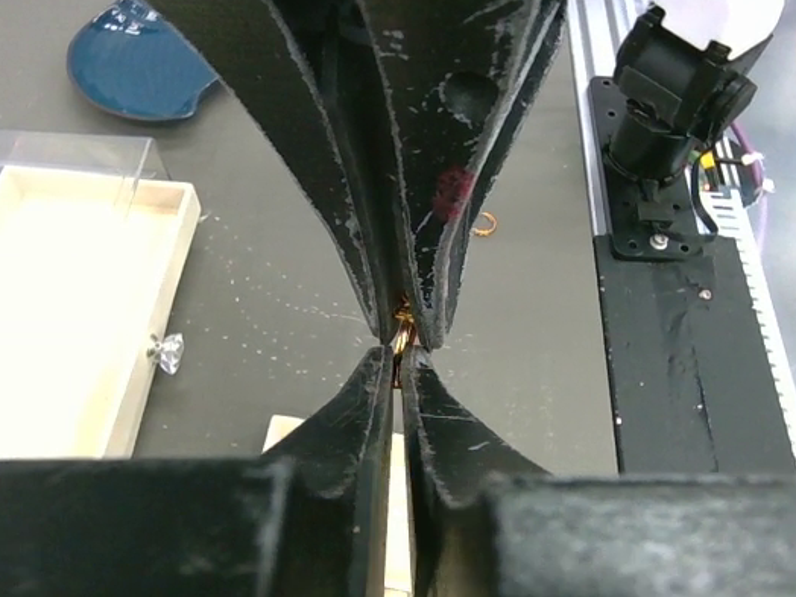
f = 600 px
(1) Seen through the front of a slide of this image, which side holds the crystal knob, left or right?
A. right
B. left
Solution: B.
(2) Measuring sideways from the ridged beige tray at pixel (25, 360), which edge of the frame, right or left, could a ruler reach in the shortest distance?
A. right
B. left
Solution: B.
